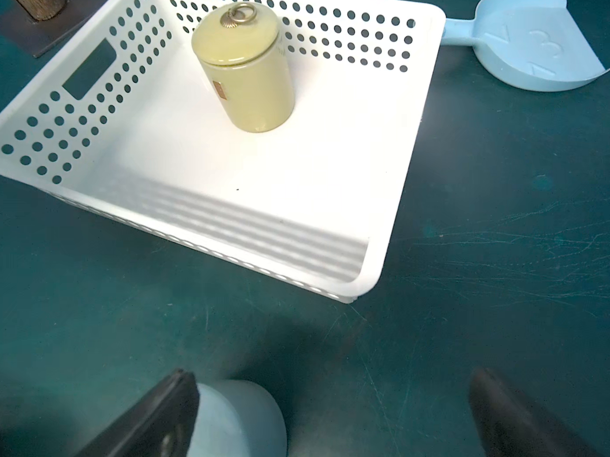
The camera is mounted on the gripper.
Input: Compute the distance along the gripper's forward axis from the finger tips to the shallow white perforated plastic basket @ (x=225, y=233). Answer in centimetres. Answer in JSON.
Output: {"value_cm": 19.1}
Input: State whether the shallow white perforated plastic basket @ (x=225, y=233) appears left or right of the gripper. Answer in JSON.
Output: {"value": "left"}
